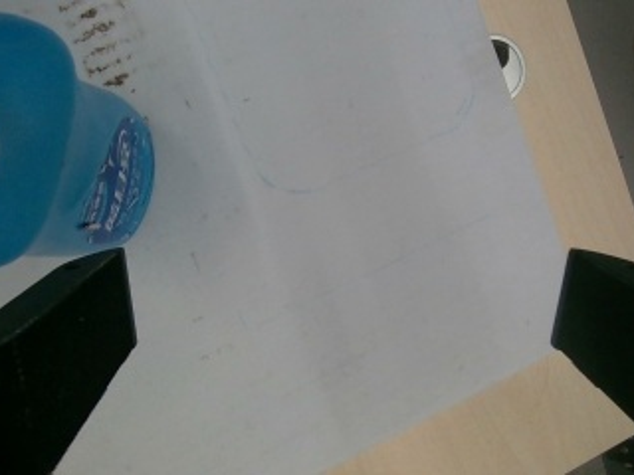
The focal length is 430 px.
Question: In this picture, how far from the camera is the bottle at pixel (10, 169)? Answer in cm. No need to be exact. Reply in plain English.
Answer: The bottle at pixel (10, 169) sits about 12 cm away.

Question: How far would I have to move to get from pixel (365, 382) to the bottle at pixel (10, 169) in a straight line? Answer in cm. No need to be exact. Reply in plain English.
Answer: Straight line: 27 cm.

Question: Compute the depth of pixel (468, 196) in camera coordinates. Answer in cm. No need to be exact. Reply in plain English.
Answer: That's 33 cm.

